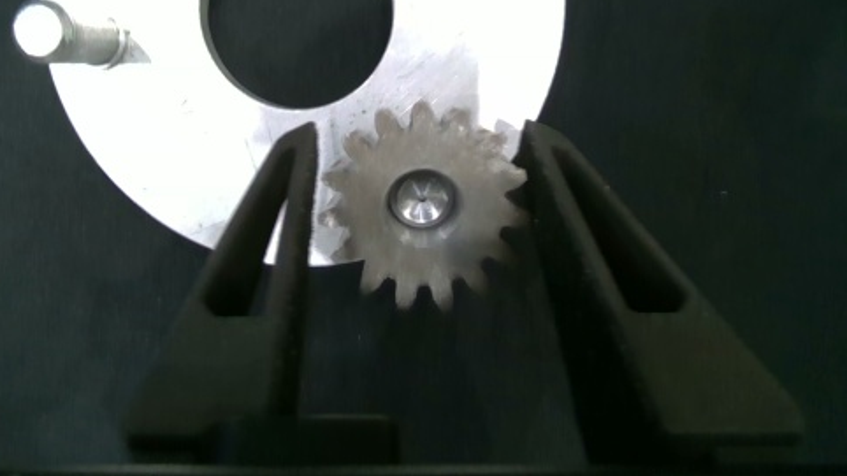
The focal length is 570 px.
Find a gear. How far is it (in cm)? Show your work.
Location: (424, 178)
Opposite edges: (376, 112), (474, 289)
Span in the image = √((474 - 376)² + (289 - 112)²) = 202 px
Physical span ≈ 3.9 cm
Depth = focal length × physical span / span in the image = 570 × 3.9 / 202 = 11.0 cm
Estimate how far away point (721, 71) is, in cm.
15.2
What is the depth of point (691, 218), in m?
0.16
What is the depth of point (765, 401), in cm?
6.5
